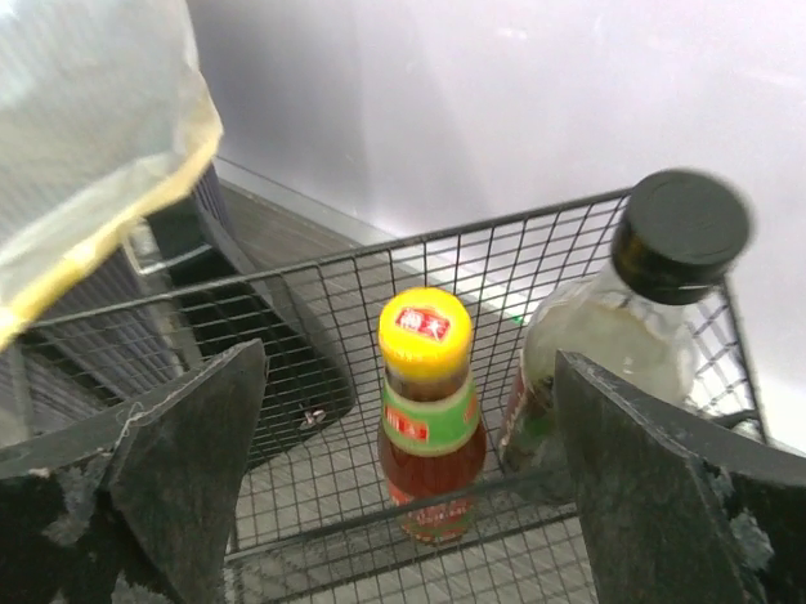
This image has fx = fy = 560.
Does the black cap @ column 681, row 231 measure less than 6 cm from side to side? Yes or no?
Yes.
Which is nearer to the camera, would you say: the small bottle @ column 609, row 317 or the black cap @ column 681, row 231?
The black cap.
